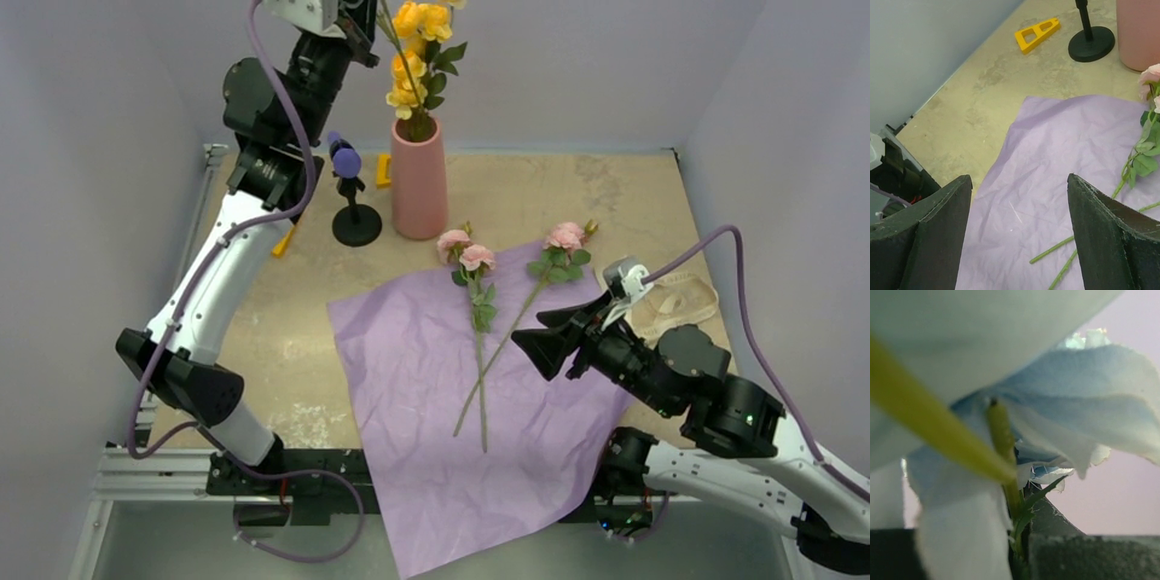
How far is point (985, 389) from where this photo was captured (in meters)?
0.075

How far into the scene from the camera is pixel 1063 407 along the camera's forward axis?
79 mm

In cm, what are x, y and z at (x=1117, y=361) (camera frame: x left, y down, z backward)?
(-3.2, -2.3, -7.9)

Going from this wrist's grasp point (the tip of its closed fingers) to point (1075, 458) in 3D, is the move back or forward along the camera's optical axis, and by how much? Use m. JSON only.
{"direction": "back", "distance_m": 0.064}

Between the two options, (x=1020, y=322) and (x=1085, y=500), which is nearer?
(x=1020, y=322)

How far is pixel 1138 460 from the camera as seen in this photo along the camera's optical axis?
0.675 meters

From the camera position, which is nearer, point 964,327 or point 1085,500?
point 964,327

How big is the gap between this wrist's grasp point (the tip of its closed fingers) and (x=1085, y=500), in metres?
0.527

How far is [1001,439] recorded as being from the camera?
0.252 feet

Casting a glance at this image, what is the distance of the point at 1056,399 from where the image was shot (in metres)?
0.078

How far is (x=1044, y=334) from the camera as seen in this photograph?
2.88 inches

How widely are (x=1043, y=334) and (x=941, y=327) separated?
2.8 centimetres

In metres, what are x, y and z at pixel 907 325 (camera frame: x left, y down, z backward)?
(0.024, -0.025, -0.061)

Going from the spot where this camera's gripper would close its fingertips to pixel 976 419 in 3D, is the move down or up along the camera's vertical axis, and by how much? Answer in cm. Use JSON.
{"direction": "up", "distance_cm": 3.0}

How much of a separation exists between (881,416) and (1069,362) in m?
0.054

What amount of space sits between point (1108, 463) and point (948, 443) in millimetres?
632

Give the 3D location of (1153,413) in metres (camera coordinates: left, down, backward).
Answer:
(-0.045, -0.007, -0.080)

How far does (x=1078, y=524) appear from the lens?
24.78 inches

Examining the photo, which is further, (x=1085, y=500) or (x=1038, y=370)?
(x=1085, y=500)

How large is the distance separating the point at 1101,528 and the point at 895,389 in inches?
27.29

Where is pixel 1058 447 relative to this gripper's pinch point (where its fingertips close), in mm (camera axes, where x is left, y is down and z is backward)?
(-9, -22, 65)

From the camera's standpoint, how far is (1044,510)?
91 mm

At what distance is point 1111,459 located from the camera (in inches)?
25.33
